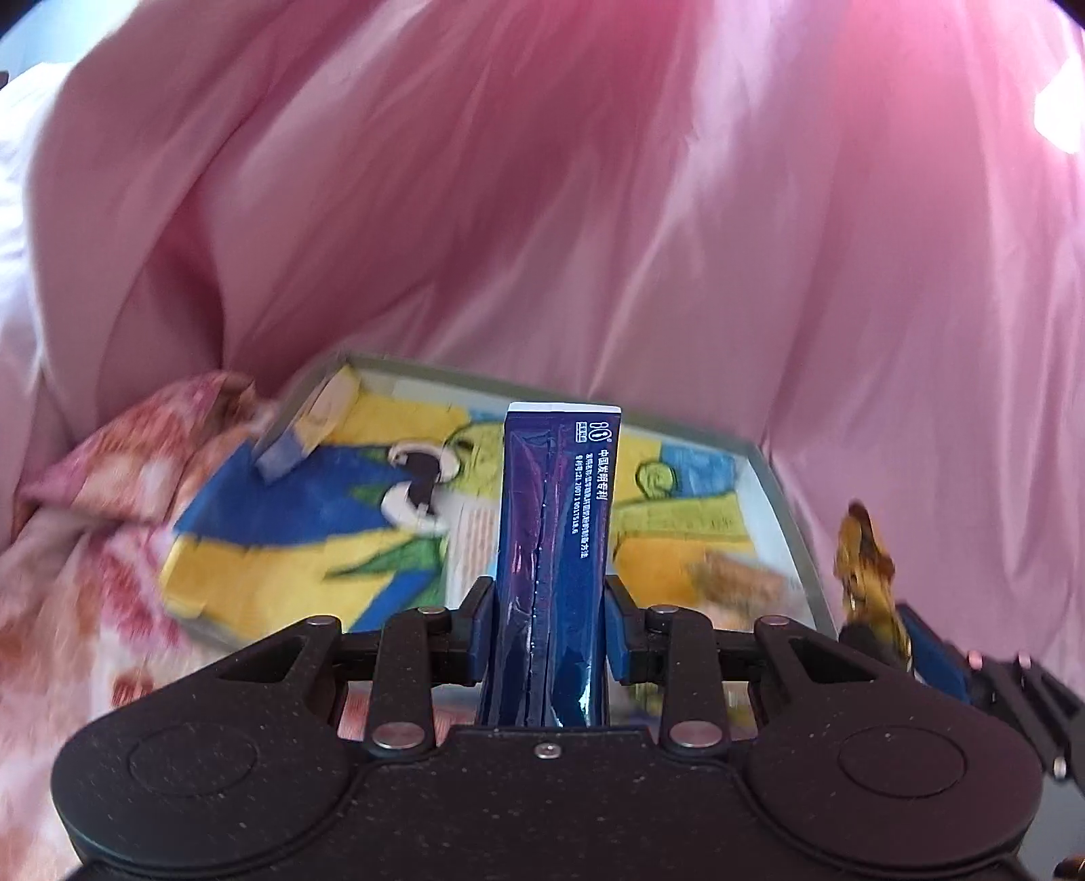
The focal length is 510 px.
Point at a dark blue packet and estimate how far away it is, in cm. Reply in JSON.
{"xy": [553, 543], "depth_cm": 15.1}
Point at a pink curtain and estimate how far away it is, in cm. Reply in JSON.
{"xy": [611, 204], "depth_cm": 38.7}
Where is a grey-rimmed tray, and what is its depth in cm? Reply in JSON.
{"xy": [767, 488], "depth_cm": 37.1}
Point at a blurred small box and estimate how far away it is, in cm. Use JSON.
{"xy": [306, 434], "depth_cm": 30.8}
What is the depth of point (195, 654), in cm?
22.3
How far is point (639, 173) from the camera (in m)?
0.333
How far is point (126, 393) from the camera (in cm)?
24.9
